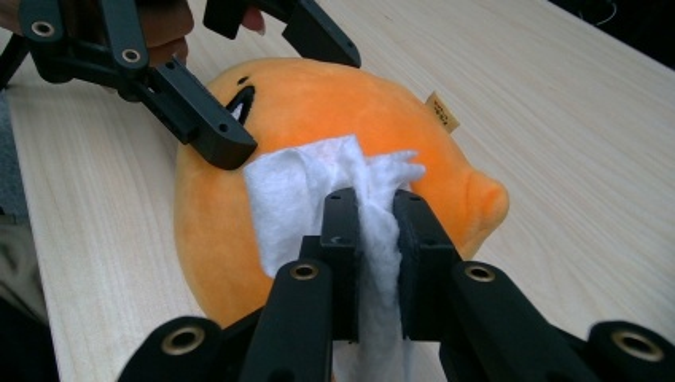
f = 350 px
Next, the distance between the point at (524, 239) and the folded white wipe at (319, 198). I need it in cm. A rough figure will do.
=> 18 cm
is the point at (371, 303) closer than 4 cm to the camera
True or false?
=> False.
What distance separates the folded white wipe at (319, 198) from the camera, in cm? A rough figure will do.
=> Looks like 10 cm.
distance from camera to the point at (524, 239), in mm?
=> Looks like 222 mm.
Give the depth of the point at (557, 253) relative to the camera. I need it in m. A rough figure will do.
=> Its depth is about 0.22 m.
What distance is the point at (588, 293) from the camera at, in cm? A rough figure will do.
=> 20 cm from the camera.
